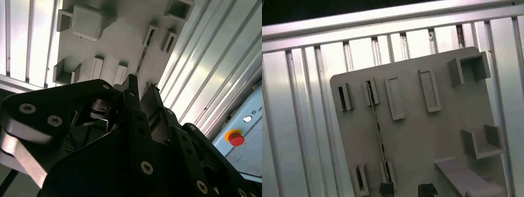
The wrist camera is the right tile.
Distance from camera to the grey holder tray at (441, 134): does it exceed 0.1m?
yep

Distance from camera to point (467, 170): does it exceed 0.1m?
yep

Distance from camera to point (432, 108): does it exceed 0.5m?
nope

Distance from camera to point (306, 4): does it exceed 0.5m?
yep

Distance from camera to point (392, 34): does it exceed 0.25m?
yep

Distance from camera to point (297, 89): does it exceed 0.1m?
yep

